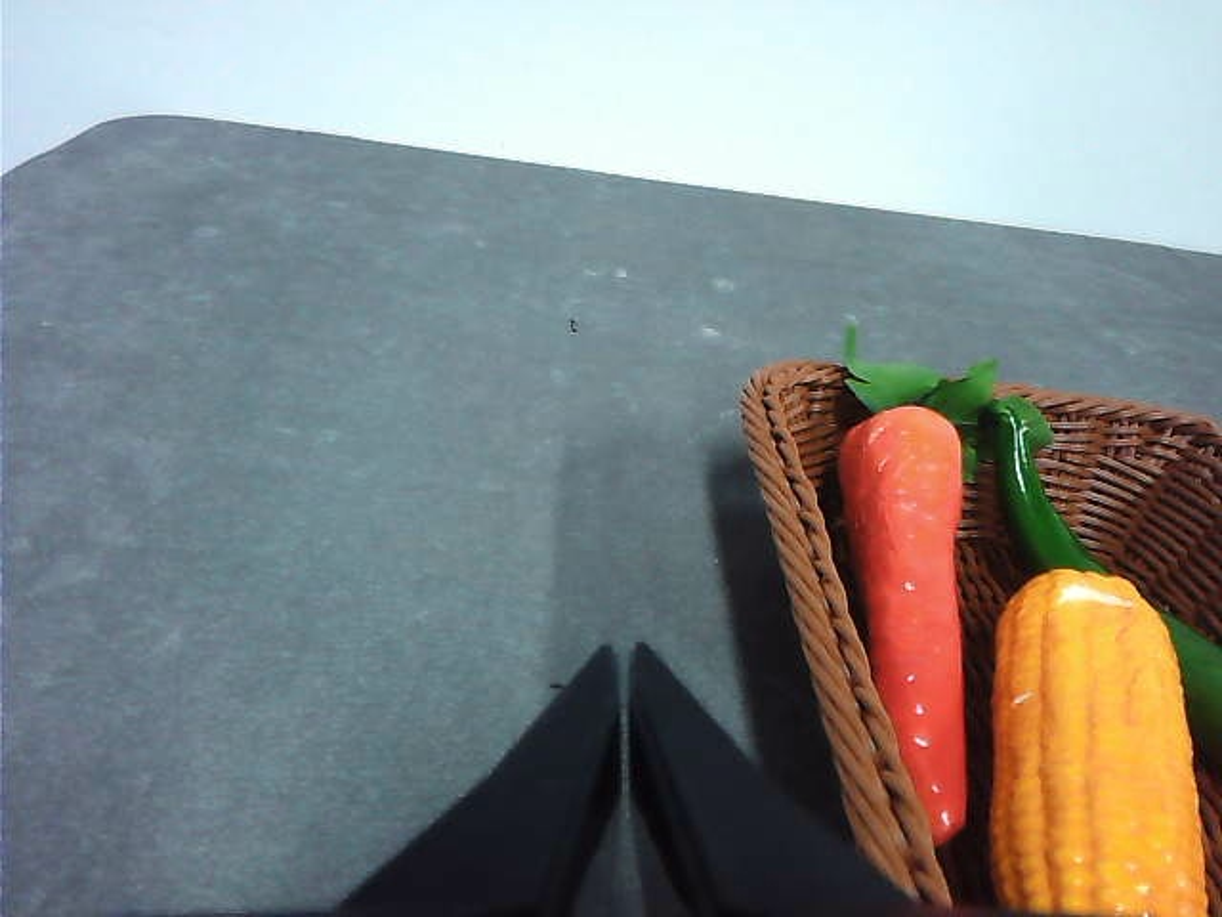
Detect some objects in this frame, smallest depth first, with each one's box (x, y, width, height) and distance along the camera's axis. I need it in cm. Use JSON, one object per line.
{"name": "yellow corn", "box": [991, 569, 216, 348], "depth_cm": 19.2}
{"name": "red carrot", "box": [838, 405, 128, 437], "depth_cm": 28.3}
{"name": "green chili pepper", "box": [985, 395, 237, 371], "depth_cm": 32.1}
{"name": "brown wicker basket", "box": [741, 361, 481, 556], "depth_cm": 34.9}

